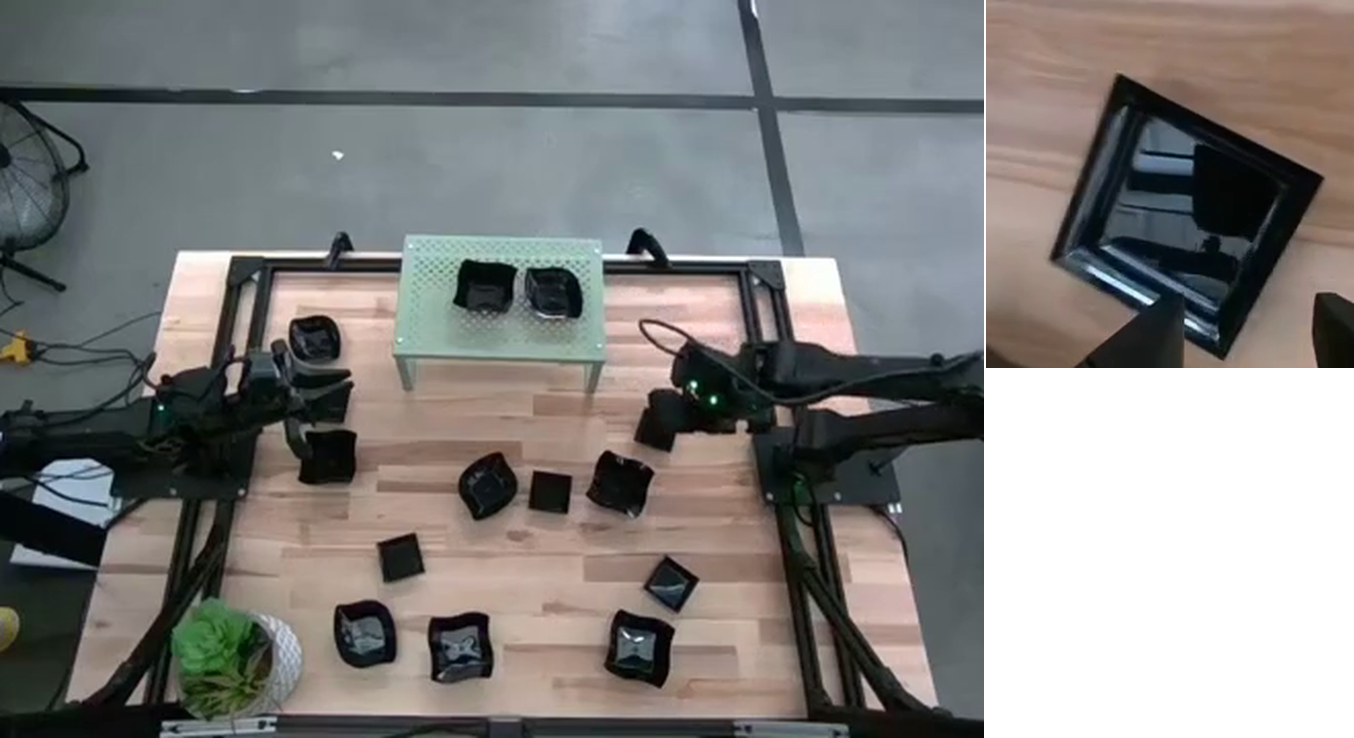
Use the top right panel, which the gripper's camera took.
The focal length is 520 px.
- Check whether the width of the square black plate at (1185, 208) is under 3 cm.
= no
